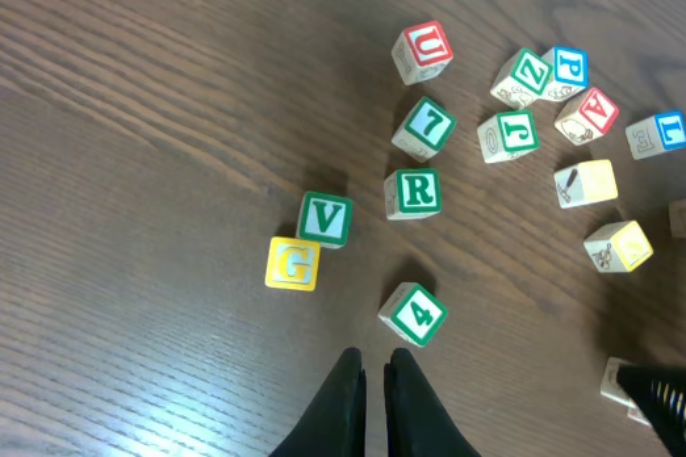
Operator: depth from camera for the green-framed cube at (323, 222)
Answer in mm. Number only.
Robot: 267
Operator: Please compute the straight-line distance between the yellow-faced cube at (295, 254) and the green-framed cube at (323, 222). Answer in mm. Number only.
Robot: 26
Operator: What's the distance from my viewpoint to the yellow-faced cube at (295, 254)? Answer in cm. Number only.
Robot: 26
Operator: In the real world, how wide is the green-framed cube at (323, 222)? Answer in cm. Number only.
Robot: 3
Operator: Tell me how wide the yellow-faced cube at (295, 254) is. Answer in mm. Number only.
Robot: 29
